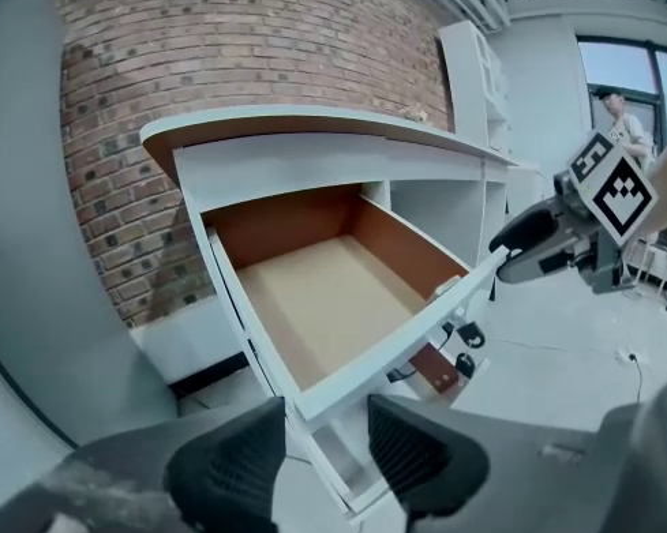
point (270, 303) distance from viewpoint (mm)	303
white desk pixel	(330, 130)
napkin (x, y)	Not in the image
